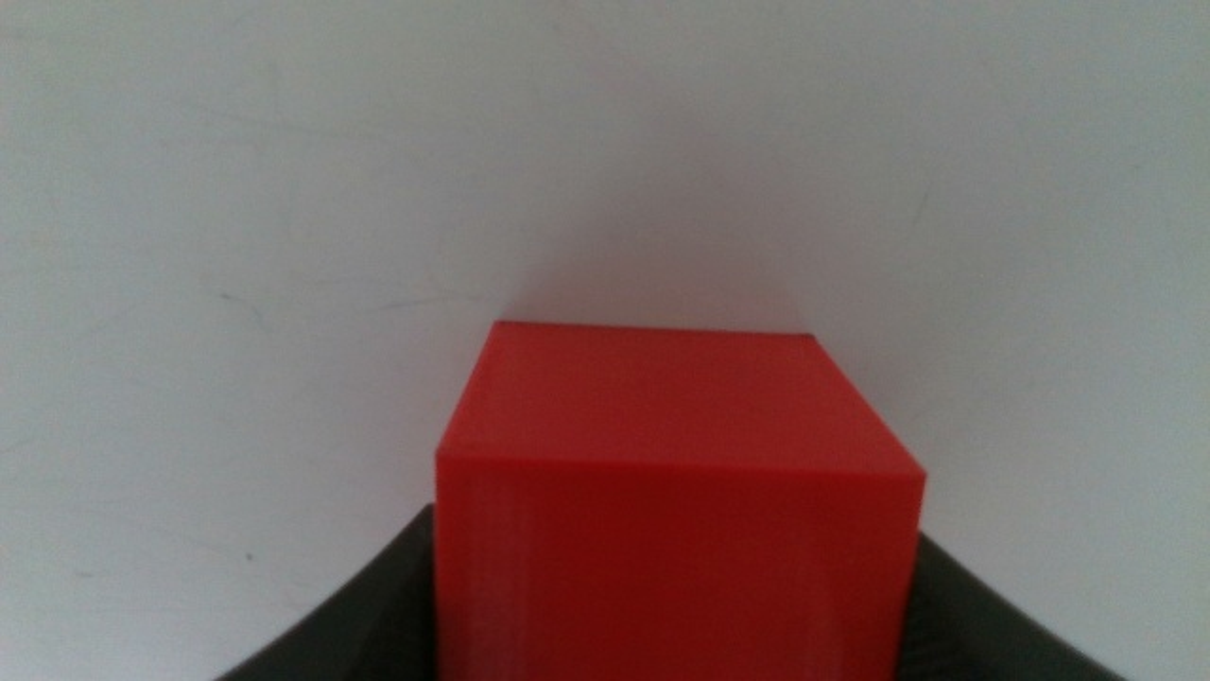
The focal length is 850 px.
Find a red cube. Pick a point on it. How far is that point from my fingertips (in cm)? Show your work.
Where the fingertips would meet: at (645, 575), depth ~ 11.9 cm
Red cube: at (672, 502), depth ~ 8.5 cm
Ahead = object depth - fingertip depth = 8.5 - 11.9 = -3.4 cm
Right of the fingertips ~ 0.1 cm
Down from the fingertips ~ -1.6 cm
Straight-line distance = sqrt(ahead**2 + right**2 + down**2) = sqrt((-3.4)**2 + 0.1**2 + (-1.6)**2) = 3.8 cm
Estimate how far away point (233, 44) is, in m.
0.120
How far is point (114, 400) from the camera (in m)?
0.134
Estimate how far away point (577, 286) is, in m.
0.130
